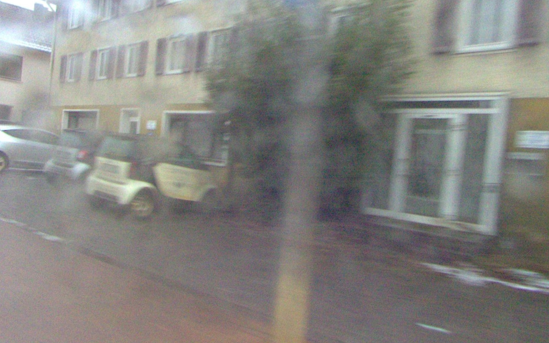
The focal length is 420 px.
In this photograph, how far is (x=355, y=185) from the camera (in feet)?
25.6

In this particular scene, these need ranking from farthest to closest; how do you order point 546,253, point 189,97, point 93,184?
point 189,97 > point 93,184 > point 546,253

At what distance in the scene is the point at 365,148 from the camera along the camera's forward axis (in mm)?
8346

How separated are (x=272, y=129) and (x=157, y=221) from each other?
277 cm

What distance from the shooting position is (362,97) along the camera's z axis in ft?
24.4

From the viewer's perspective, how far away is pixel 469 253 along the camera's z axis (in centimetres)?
670

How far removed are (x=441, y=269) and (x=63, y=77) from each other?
1865 cm

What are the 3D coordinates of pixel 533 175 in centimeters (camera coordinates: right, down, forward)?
(460, 6, 749)

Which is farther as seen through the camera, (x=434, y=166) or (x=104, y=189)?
(x=434, y=166)

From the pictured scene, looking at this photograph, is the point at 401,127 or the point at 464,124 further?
the point at 401,127

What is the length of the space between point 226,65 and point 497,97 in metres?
4.99

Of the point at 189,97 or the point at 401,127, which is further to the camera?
the point at 189,97

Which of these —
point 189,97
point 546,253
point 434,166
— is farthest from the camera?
point 189,97

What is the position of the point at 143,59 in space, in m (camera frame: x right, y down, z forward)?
(-4.81, -3.95, 15.07)

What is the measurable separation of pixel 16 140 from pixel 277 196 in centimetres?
861

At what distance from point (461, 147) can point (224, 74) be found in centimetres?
467

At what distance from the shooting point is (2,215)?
22.7 feet

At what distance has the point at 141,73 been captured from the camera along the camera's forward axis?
15.1 metres

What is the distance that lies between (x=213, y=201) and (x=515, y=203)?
19.5 ft

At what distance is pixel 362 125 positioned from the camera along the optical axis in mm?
8322

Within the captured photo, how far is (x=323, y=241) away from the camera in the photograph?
7.38 metres

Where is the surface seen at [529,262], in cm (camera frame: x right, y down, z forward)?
(435, 150, 721)

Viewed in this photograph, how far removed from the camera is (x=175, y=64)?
46.5 ft
